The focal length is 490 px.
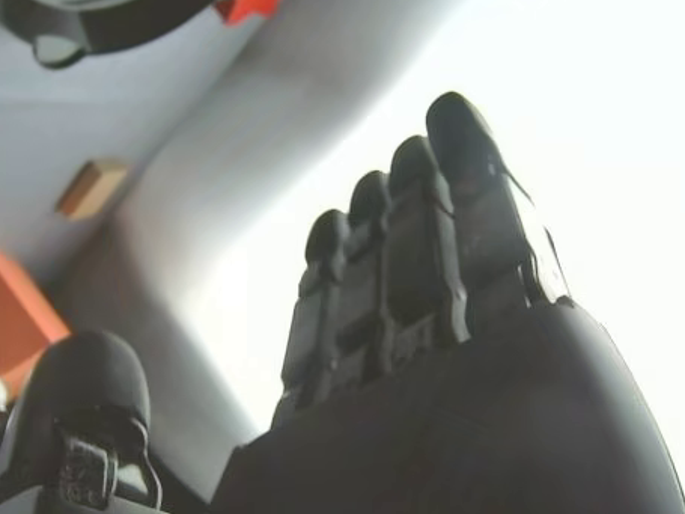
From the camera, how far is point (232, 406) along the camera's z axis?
0.58 m

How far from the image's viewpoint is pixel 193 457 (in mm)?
630

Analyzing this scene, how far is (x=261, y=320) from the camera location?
1.735 feet

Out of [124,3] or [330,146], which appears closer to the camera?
[124,3]

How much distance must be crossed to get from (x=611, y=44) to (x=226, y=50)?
29.2cm

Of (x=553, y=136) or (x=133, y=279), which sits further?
(x=133, y=279)

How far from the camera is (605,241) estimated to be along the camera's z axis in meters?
0.43

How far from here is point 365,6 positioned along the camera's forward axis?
0.40 meters

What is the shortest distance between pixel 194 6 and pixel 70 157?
15.8 centimetres

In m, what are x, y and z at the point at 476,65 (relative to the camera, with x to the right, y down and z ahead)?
(0.103, -0.147, 0.403)

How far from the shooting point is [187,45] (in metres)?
0.37

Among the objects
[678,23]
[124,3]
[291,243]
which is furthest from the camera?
[291,243]

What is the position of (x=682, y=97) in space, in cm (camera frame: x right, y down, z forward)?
(24.9, -11.6, 38.1)

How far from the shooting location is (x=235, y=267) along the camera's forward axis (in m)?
0.51

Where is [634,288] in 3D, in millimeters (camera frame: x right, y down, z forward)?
(251, 28, 433)

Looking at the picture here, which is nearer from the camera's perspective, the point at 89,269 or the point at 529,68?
the point at 529,68

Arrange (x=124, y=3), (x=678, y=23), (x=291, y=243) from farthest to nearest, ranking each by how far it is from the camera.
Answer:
1. (x=291, y=243)
2. (x=678, y=23)
3. (x=124, y=3)

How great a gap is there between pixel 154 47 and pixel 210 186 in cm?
15.8

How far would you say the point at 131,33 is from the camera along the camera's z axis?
292mm

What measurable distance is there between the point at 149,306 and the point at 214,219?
5.68 inches

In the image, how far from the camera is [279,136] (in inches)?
17.86

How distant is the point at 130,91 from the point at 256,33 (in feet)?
0.40

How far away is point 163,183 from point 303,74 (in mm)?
177
